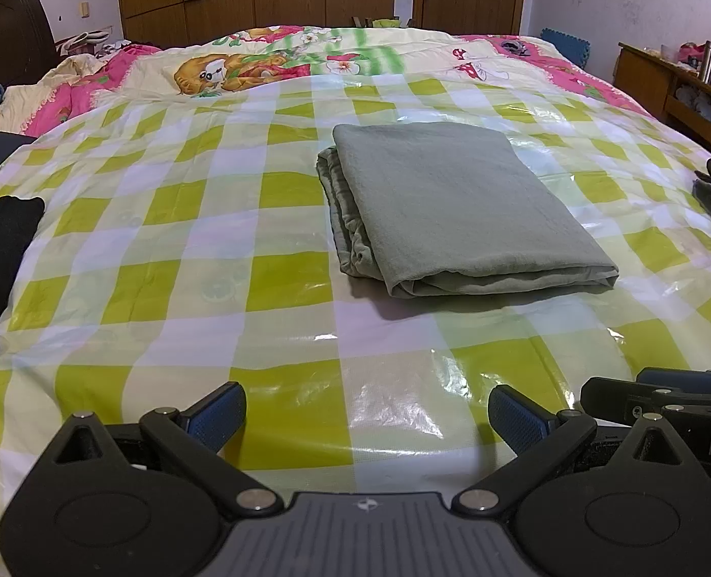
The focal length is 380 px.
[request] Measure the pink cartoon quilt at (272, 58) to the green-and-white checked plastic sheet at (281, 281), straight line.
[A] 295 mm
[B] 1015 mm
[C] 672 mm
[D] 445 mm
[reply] C
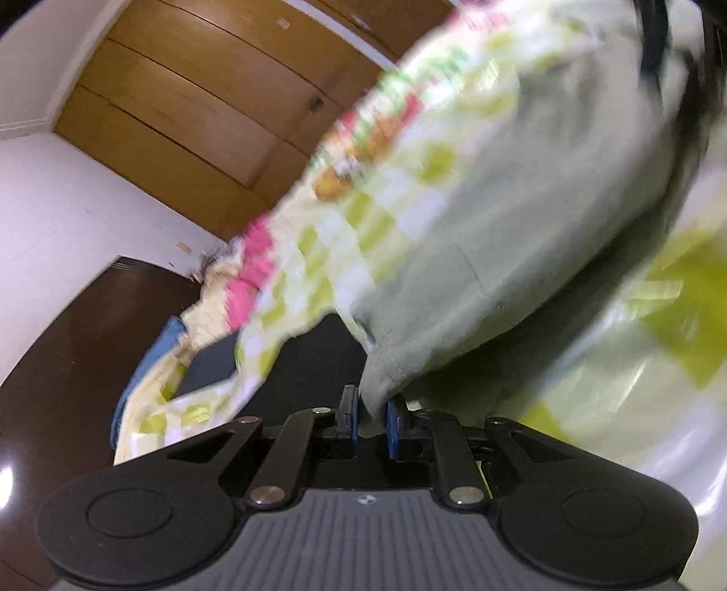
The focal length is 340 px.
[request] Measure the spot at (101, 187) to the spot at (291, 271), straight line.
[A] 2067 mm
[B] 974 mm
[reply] A
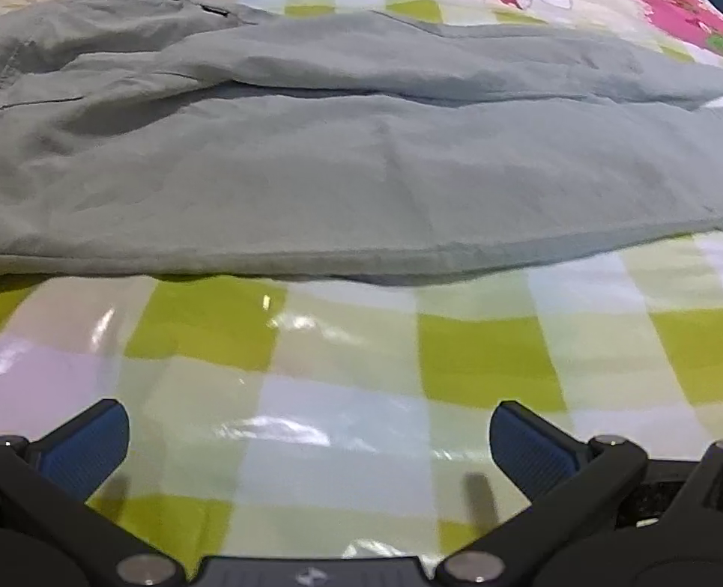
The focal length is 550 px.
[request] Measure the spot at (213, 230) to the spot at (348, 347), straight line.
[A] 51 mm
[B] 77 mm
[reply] B
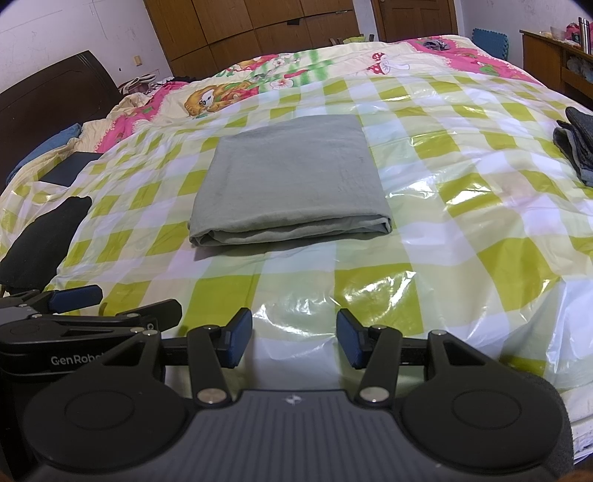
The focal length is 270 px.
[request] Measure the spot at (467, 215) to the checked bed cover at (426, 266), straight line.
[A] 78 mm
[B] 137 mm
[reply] A
